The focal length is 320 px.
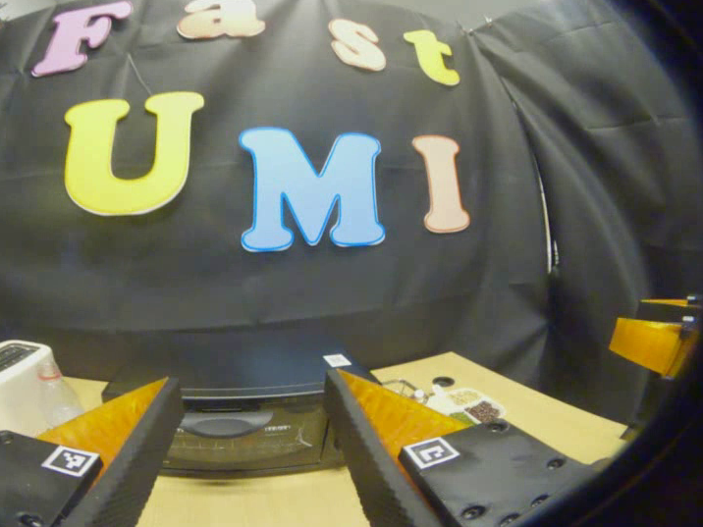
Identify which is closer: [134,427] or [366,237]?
[134,427]

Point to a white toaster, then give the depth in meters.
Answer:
[1,385], 0.195 meters

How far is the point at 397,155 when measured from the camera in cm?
87.3

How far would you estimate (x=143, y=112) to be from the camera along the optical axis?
55.6 cm

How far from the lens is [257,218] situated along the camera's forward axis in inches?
27.15

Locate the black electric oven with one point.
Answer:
[246, 429]

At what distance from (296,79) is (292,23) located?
0.885 feet

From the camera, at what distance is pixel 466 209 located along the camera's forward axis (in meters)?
0.996

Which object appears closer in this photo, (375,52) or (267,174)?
(267,174)

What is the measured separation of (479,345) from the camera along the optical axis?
3.426 ft

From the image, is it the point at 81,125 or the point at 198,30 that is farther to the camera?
the point at 198,30

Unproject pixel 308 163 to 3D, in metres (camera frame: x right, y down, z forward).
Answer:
(-0.096, -0.280, 0.739)

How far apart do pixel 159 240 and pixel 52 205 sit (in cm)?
28.8

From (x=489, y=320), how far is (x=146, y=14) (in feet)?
5.368

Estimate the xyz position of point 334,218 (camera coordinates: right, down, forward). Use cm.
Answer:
(-4.1, -12.8, 78.5)

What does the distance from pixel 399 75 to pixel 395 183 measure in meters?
0.453

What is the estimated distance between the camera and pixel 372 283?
2.753ft

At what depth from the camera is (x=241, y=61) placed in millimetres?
645

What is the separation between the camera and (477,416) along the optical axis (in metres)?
0.508
